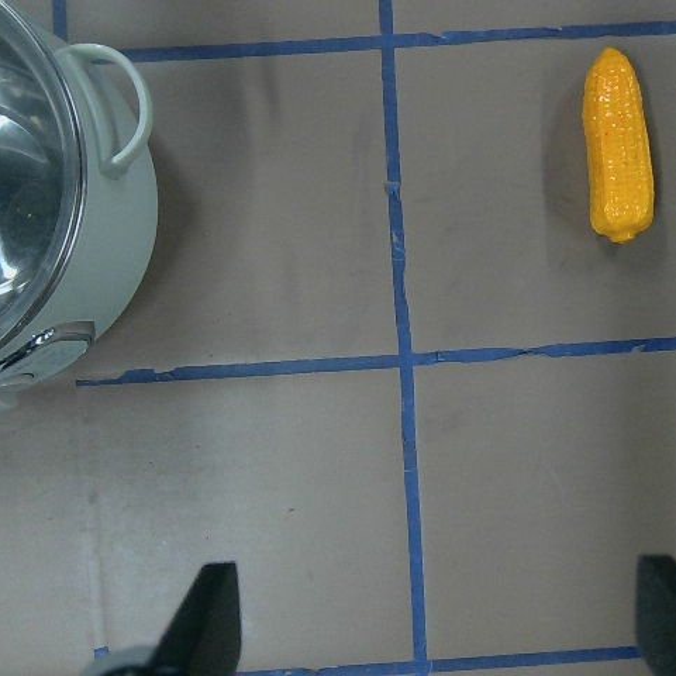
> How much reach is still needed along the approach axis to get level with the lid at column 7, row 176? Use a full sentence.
For the fingertips to be even with the lid at column 7, row 176, the arm must advance 250 millimeters.
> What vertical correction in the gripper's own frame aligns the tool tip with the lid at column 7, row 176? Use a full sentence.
The gripper's vertical error to the lid at column 7, row 176, expressed in its own frame, is 134 millimeters up.
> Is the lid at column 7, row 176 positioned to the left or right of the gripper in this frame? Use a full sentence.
Aligning the TCP with the lid at column 7, row 176 requires a shift to the left.
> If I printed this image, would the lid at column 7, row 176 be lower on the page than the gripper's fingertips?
No.
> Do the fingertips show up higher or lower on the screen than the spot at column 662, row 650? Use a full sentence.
In the picture, the fingertips appear higher than the spot at column 662, row 650.
